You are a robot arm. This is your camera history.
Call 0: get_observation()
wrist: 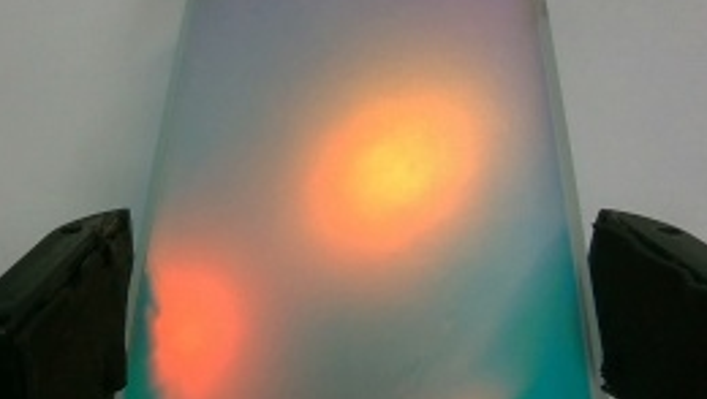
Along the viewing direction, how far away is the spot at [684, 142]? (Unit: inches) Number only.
6.8
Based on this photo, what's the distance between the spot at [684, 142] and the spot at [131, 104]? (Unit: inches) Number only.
6.1
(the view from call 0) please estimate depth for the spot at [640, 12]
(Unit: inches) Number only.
7.6
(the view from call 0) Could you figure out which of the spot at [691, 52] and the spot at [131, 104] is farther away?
spot at [691, 52]
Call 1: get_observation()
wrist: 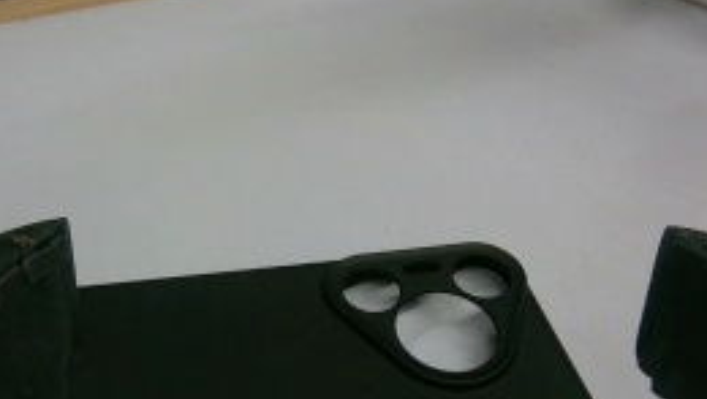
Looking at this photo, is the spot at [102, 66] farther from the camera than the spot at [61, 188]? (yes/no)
yes
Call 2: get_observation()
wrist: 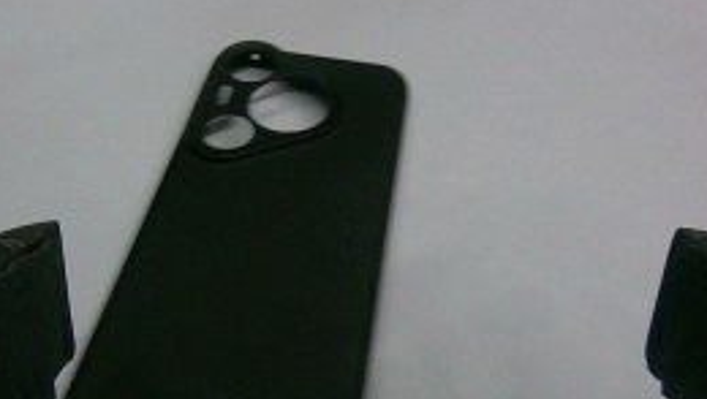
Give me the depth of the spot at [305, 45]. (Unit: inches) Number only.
10.1
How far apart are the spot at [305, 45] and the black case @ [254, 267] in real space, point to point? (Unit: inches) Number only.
4.7
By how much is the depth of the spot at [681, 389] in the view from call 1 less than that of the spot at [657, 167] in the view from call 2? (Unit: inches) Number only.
5.5
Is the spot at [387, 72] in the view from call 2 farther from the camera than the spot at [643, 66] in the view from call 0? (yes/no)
yes
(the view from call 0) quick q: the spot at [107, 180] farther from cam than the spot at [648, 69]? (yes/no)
no
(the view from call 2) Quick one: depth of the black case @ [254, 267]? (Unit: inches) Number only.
6.8
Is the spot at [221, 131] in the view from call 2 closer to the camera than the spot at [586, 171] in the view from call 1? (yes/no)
yes
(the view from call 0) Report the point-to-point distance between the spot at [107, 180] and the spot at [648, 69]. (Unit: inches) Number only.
6.2
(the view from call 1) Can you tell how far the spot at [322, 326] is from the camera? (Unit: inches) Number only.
6.7
